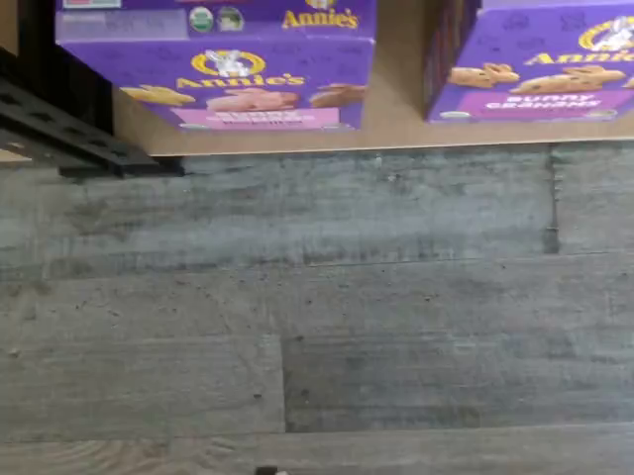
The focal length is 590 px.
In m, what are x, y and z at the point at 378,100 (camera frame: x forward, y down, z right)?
(0.451, -0.112, 0.040)

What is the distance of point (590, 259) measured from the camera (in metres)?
0.509

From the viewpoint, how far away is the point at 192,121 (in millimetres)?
407

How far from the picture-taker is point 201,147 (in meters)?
0.457

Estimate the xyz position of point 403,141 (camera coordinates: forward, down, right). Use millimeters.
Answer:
(452, -81, 59)

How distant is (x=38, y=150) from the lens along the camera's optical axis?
428mm

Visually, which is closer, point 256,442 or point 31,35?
point 31,35

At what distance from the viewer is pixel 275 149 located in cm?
45.8

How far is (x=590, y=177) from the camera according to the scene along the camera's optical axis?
1.682ft

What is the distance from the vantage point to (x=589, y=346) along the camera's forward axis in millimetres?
505

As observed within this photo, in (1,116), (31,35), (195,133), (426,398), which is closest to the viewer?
(1,116)

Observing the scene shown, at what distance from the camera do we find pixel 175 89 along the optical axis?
32.5cm

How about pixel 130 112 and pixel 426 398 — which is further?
pixel 426 398

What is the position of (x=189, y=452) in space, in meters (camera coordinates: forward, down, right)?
(0.519, 0.177, -0.117)

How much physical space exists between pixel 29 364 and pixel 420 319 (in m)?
0.345

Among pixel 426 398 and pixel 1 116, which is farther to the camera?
pixel 426 398

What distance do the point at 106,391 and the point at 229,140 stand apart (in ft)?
0.816

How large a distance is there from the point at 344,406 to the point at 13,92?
1.151 ft

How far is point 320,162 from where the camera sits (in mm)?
525

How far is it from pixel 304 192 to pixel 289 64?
240mm

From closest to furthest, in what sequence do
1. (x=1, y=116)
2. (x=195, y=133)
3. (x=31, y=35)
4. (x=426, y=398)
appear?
(x=1, y=116)
(x=31, y=35)
(x=195, y=133)
(x=426, y=398)

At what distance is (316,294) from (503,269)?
16.2cm

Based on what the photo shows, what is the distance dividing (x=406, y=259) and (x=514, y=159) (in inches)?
4.98
